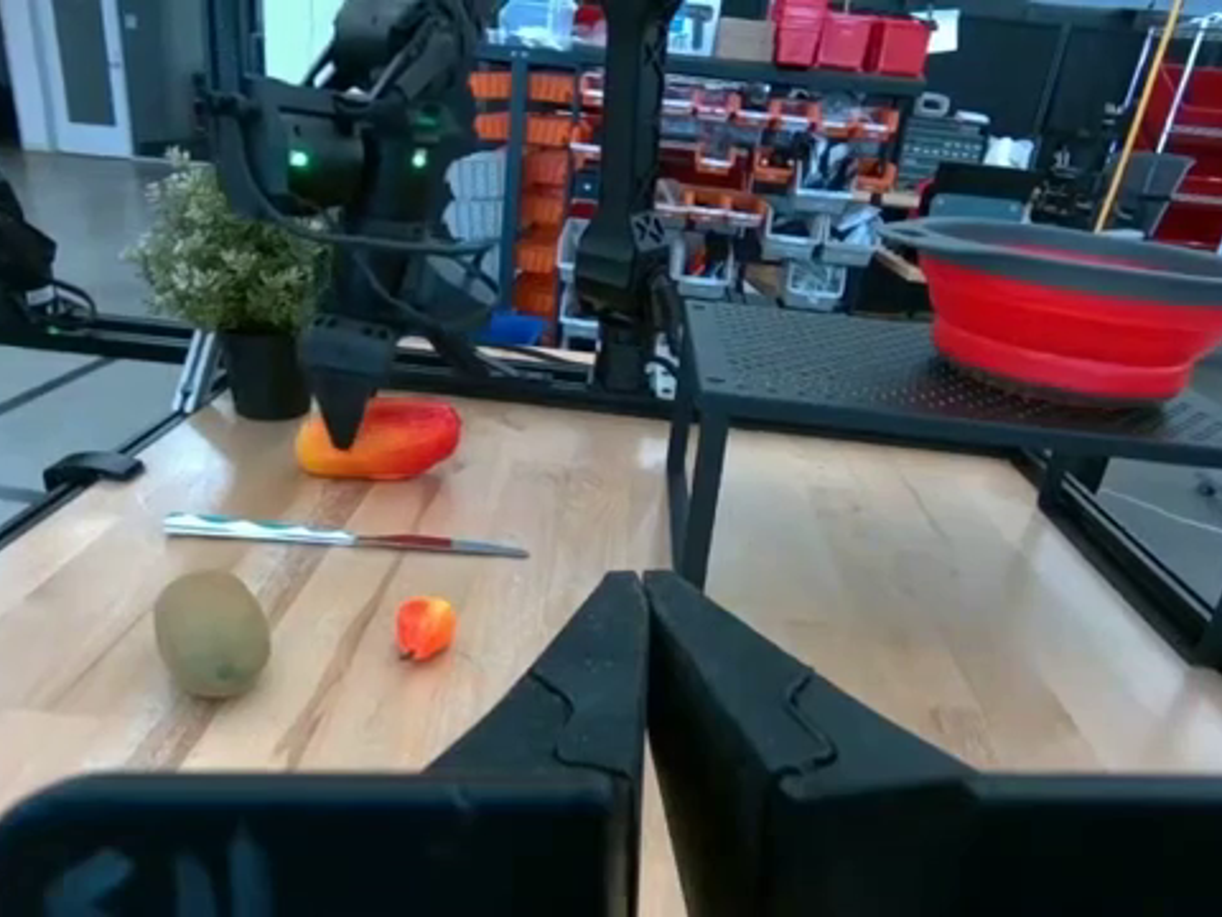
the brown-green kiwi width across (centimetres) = 4.9
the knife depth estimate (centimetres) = 51.7
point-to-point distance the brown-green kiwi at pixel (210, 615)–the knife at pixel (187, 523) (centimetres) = 16.2
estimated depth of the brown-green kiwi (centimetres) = 37.5
